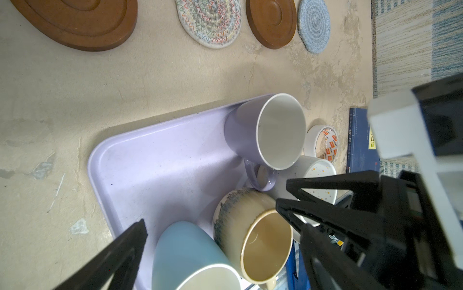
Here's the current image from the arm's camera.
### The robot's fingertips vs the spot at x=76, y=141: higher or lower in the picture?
Lower.

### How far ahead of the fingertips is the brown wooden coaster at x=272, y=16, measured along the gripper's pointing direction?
28.4 cm.

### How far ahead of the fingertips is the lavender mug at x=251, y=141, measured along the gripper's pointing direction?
10.7 cm.

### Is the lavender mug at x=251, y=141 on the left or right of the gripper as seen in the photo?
Right.

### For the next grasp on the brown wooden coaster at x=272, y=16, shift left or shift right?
Right.

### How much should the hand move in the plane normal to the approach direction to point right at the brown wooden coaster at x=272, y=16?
9.3 cm to the right, 14.2 cm up.

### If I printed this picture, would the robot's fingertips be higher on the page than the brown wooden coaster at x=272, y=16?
No.

